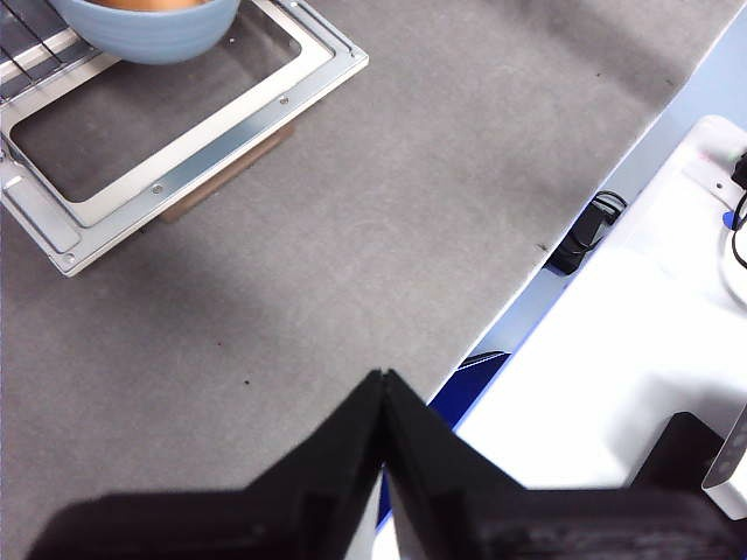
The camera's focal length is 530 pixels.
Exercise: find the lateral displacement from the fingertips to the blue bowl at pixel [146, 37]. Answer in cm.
My estimate is 15 centimetres left.
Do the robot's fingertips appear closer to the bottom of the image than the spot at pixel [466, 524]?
No.
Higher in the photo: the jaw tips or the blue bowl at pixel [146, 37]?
In the photo, the blue bowl at pixel [146, 37] appears higher than the jaw tips.
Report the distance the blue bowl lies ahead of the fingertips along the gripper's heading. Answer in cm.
27 centimetres ahead.
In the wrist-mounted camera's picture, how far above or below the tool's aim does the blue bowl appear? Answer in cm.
Go 10 centimetres up.
